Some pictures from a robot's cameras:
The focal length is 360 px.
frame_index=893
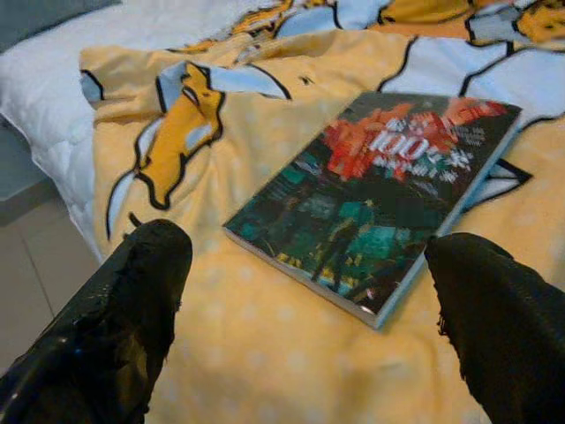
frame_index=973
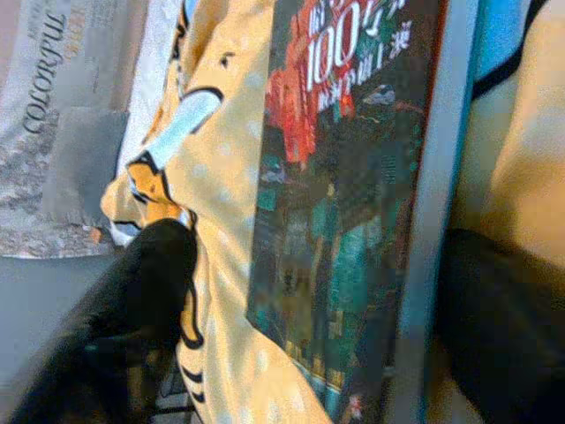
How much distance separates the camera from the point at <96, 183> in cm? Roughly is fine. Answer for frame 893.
Approximately 36 cm.
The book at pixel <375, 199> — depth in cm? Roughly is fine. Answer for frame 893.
The book at pixel <375, 199> sits about 24 cm away.
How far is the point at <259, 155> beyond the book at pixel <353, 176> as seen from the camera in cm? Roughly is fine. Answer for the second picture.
Around 9 cm, I think.
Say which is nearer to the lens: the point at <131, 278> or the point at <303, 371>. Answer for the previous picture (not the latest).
I'd say the point at <131, 278>.
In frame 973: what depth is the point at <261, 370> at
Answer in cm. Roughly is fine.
The point at <261, 370> sits about 18 cm away.
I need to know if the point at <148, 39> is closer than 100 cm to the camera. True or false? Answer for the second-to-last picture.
True
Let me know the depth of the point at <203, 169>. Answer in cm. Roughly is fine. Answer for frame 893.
It's roughly 31 cm from the lens.
